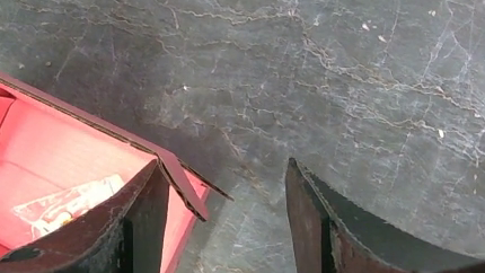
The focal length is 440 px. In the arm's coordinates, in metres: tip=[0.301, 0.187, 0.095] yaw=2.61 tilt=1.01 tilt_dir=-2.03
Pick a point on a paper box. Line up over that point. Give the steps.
Paper box: pixel (29, 160)
Where the gripper would land: (245, 169)
Error right in the image ≈ -0.120 m
Error up in the image ≈ 0.006 m
Image right, in the arm's axes = (cos(yaw), sin(yaw)) = (cos(2.61), sin(2.61)) = (-0.862, 0.507)
Image up, in the arm's axes = (-sin(yaw), cos(yaw)) = (-0.507, -0.862)
Move = error right × image right + error up × image up = -0.120 × (-0.862, 0.507) + 0.006 × (-0.507, -0.862) = (0.100, -0.066) m
Goal = tip + move = (0.301, 0.187) + (0.100, -0.066) = (0.401, 0.121) m
Length of the move = √(0.100² + (-0.066)²) = 0.120 m
Lined up to begin with (within 0.02 m)? 0.120 ≥ 0.02, so no
